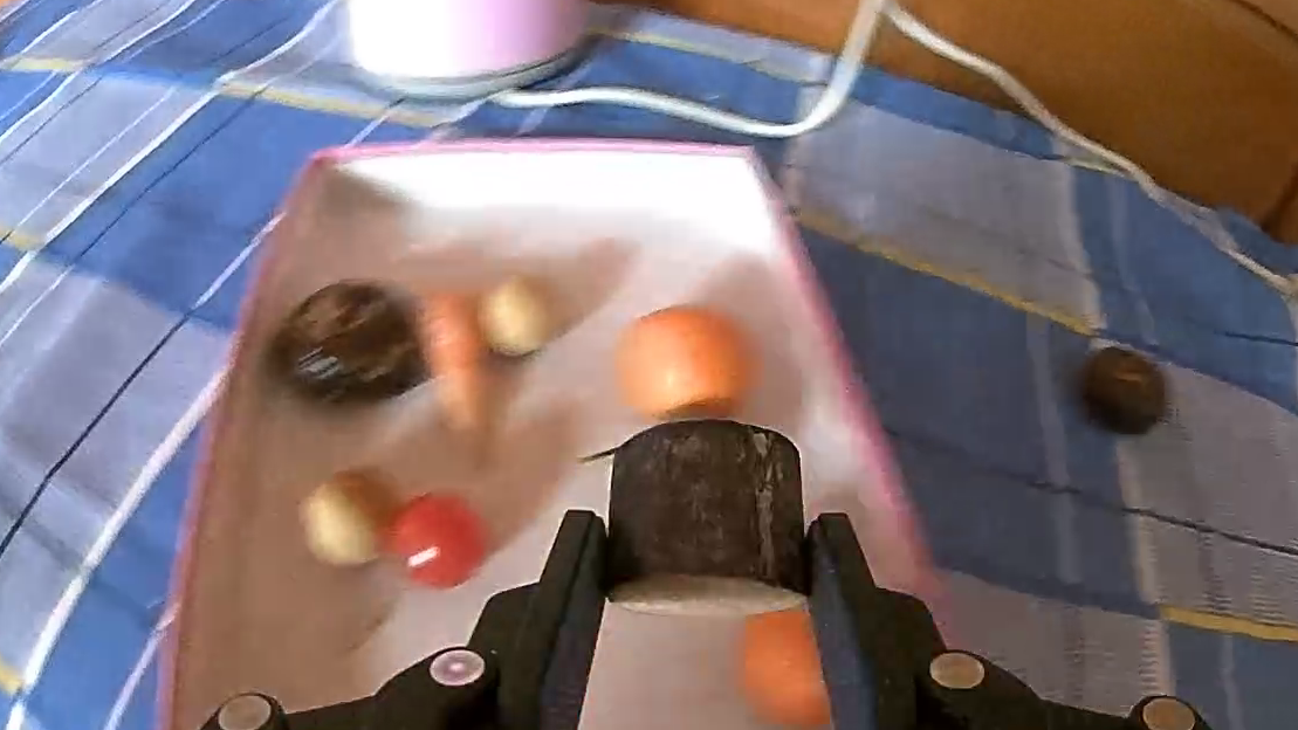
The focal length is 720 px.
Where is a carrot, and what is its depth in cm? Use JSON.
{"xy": [464, 364], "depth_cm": 21.8}
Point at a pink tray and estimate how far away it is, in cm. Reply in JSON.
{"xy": [546, 165], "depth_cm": 29.1}
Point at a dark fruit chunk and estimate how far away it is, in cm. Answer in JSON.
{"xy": [706, 507], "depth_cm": 11.0}
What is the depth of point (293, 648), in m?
0.158
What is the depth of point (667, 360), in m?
0.211
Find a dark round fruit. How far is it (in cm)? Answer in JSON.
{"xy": [347, 341], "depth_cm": 20.4}
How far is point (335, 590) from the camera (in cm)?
17.2
